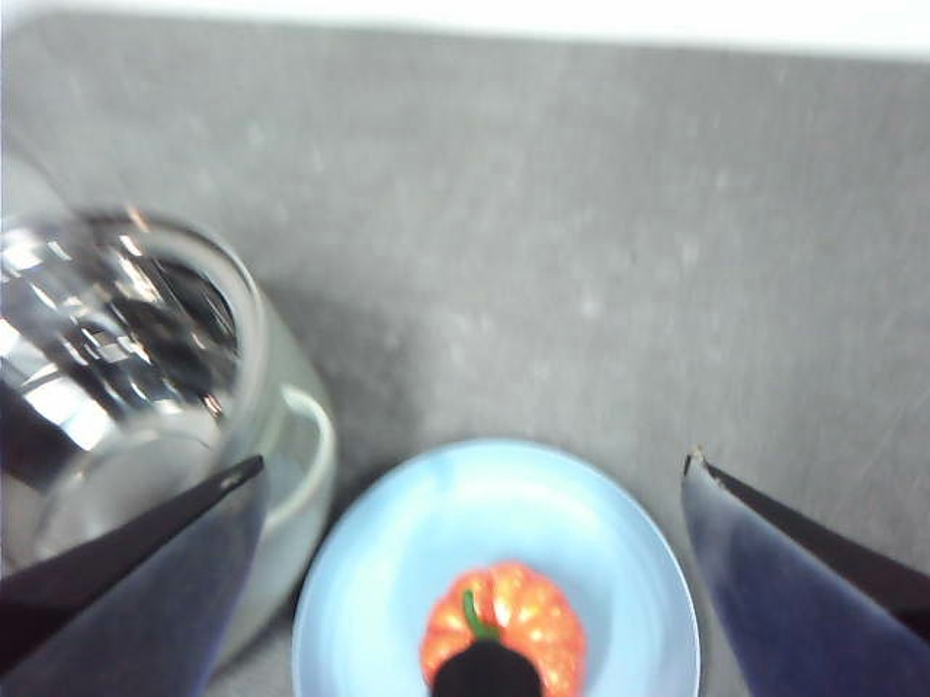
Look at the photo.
### In the approach direction, what's the distance between the fingertips and the blue plate located at (472, 504)?
about 20.9 cm

### You're looking through the wrist camera. How would you move to aim straight at the blue plate located at (472, 504)?
0.2 cm to the left, then 15.3 cm down

